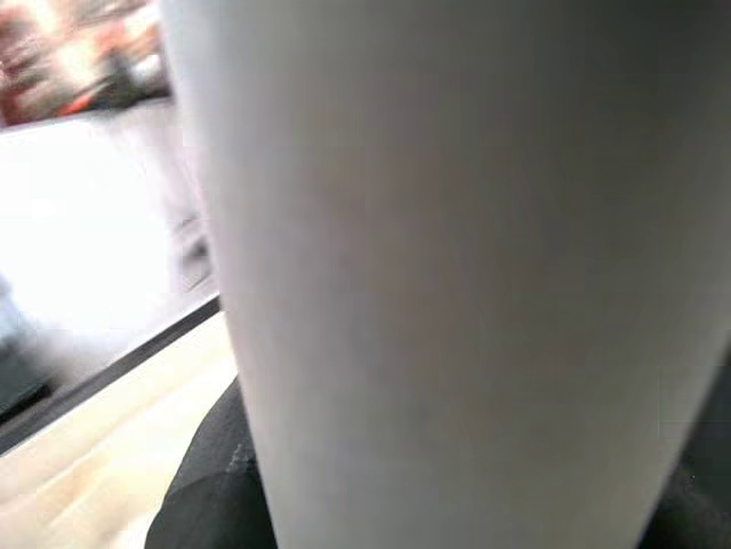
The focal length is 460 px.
Input: Is the camera closer to point (334, 486) than to point (88, 500)? (yes/no)
Output: yes
Input: what is distance of point (619, 309) to the camera
Report lengths in centimetres. Reply in plain English.
Output: 5.0 cm or so.
Input: camera to point (438, 239) distance pls
Report lengths in centimetres. Reply in plain English.
Output: Around 4.8 cm.
Input: Estimate the camera's range to point (197, 36). Report lengths in centimetres. Reply in plain English.
Output: The camera is 4.9 cm from point (197, 36).
Input: What is the depth value of point (280, 467)? Report lengths in centimetres. Reply in plain English.
Output: Its depth is about 6.5 cm.
Input: i need the depth for point (209, 92)
Report lengths in centimetres. Reply in plain English.
Output: 5.1 cm, roughly.
